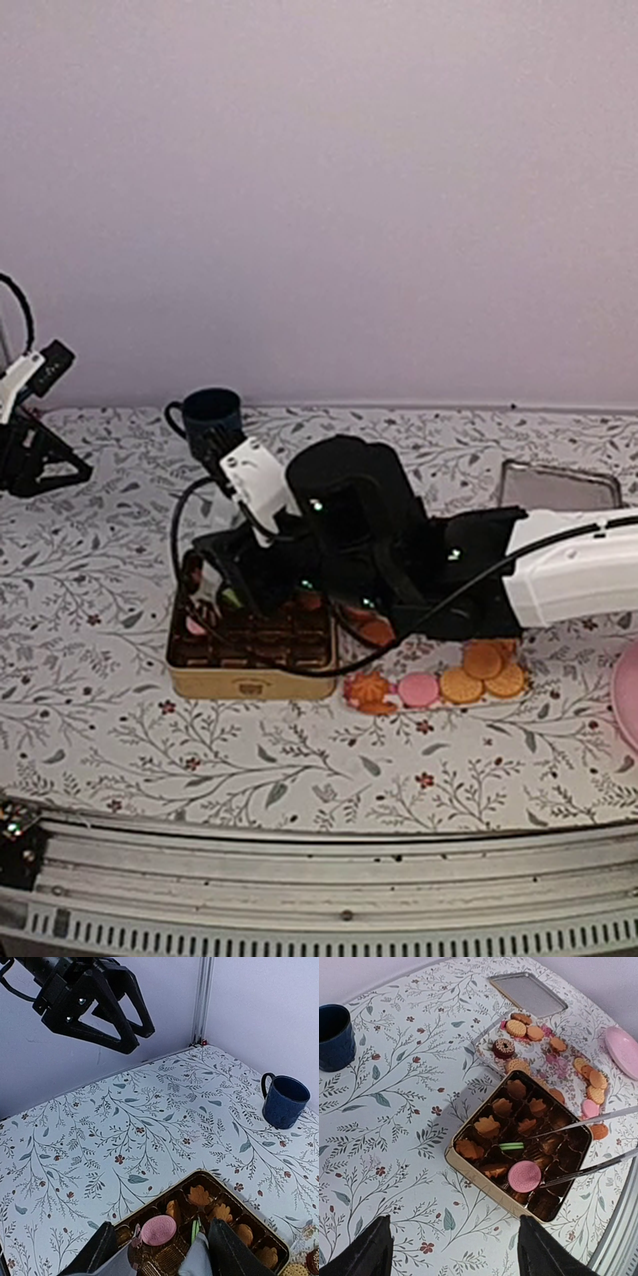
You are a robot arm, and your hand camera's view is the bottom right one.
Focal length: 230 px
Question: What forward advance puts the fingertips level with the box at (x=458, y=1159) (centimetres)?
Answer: 17.0 cm

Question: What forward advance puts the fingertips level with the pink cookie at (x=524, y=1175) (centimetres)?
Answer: 15.7 cm

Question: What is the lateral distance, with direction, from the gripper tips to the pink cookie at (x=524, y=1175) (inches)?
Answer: right: 3.6 in

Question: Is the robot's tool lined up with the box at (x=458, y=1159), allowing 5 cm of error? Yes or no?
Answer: no

